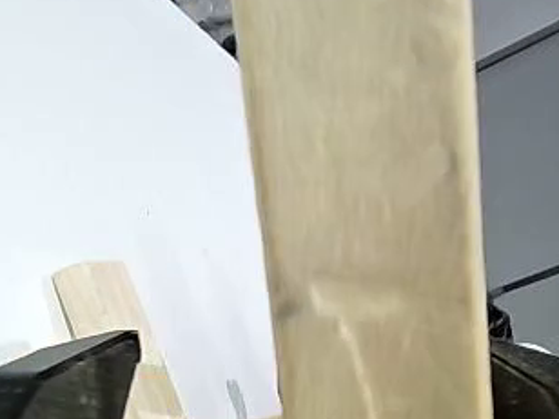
### the spot at (98, 29) vs the spot at (198, 323), which is further away
the spot at (98, 29)

### What depth would a depth sensor at the camera report for the spot at (93, 403)?
3.3 in

### How much distance separates the camera from the spot at (189, 49)?
25.3 in

### Camera distance of the spot at (180, 20)?
25.9 in

### How far are the spot at (189, 49) and the spot at (98, 29) from each other?
7.6 in

### Which of the spot at (463, 340) and the spot at (37, 180) is at the greater distance from the camera?
the spot at (37, 180)

### Tell me the distance between the spot at (198, 323) and the spot at (463, 340).
13.6 in

### How long would a straight line from the spot at (180, 20) to the spot at (37, 180) be?
15.8 in

